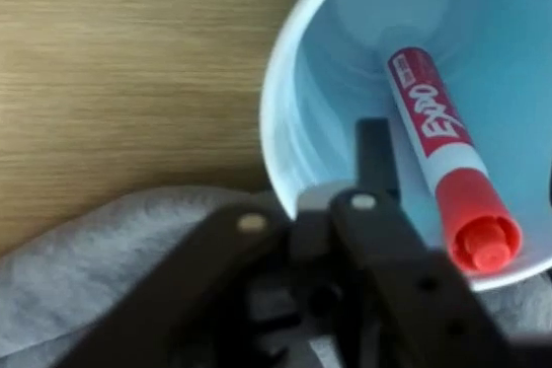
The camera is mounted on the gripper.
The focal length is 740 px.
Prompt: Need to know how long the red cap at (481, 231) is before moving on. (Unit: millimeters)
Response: approximately 27 mm

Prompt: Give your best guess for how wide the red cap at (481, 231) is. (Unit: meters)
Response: approximately 0.017 m

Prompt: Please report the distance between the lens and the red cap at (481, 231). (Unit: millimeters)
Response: approximately 181 mm

